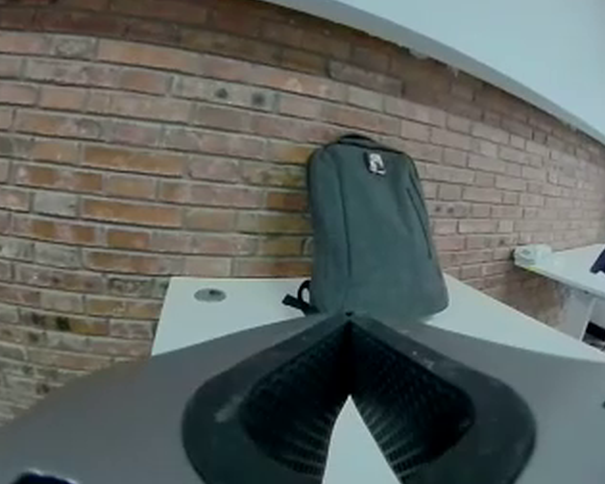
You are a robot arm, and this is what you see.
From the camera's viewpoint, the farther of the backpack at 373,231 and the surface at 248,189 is the surface at 248,189.
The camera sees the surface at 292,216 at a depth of 73.3 centimeters.
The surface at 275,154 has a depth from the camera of 67.4 centimeters.
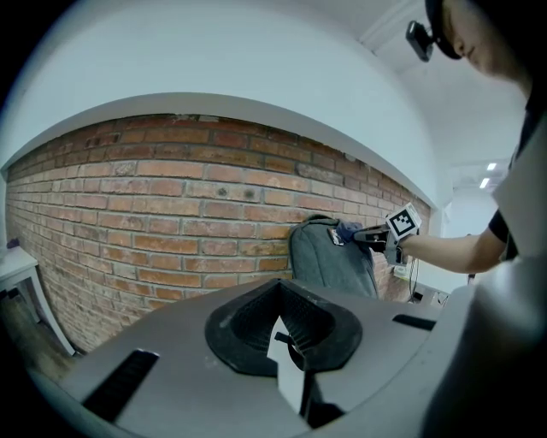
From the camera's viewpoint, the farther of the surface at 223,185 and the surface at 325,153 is the surface at 325,153.
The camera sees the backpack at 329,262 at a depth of 31.7 centimeters.
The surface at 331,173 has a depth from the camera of 50.2 centimeters.
